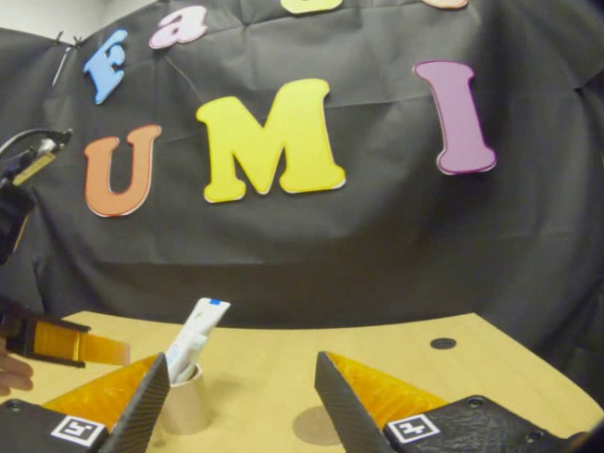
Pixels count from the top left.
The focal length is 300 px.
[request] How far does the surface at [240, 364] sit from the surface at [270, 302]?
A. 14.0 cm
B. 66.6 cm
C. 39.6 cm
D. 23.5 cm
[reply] D
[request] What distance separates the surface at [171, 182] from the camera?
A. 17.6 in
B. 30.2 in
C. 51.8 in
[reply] B
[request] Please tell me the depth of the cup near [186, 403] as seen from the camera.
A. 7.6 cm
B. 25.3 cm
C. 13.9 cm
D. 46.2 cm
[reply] B
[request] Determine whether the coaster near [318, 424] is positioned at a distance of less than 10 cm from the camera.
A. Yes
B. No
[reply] B
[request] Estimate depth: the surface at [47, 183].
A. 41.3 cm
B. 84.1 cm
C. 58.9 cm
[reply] B
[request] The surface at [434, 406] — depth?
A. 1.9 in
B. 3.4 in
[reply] B
